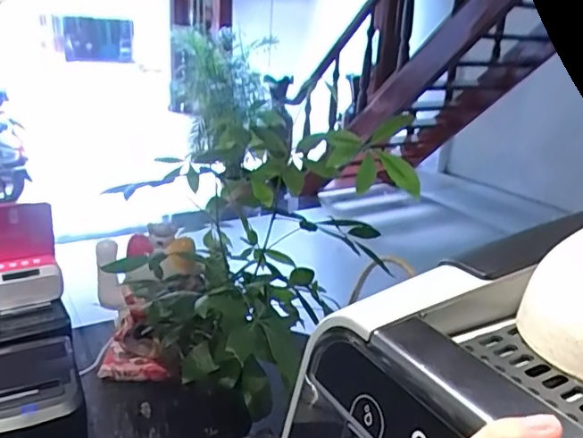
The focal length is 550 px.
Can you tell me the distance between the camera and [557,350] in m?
0.235

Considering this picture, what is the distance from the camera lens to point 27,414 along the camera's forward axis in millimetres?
737

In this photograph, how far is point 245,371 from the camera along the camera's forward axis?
0.704 meters

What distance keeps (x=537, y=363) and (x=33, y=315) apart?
0.910 meters

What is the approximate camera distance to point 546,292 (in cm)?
25.2

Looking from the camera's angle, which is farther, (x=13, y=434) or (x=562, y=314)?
(x=13, y=434)

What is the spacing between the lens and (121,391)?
979 mm

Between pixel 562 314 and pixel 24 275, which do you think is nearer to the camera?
pixel 562 314

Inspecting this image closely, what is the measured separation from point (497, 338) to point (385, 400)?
0.200ft

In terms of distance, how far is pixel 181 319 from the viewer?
794mm

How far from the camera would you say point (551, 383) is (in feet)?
0.755

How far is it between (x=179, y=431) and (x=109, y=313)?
42.4 centimetres

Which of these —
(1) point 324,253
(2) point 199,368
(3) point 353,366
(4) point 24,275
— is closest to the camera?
(3) point 353,366

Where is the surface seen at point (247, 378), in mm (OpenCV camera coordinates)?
(-56, 205, 707)

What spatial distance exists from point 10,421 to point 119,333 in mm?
290

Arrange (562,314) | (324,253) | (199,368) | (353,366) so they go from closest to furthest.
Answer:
1. (562,314)
2. (353,366)
3. (199,368)
4. (324,253)

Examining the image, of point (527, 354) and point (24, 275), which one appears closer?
point (527, 354)

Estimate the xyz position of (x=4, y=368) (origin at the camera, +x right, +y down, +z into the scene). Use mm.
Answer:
(-470, 245, 899)

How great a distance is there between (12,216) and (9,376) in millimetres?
262

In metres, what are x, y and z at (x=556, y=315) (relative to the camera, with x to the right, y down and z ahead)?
(0.117, 0.043, 0.241)

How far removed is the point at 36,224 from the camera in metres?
0.946

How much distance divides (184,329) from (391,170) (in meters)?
0.383

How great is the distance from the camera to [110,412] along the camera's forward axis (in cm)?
94.4
